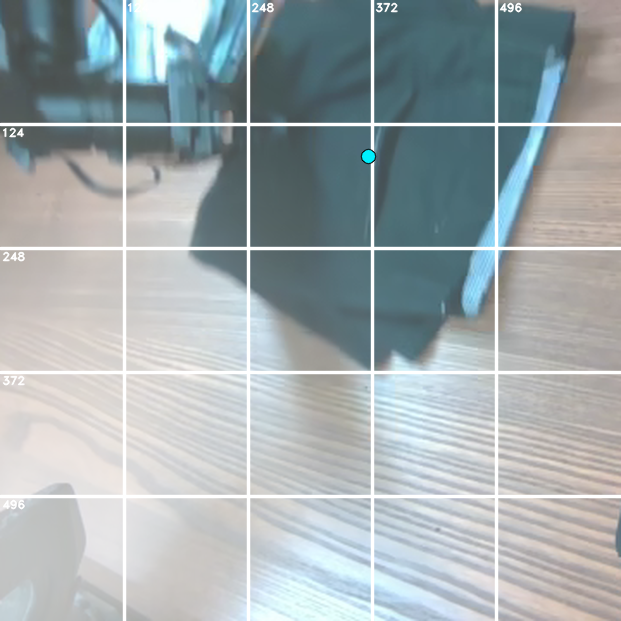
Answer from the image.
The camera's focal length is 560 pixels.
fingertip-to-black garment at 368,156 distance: 0.39 m
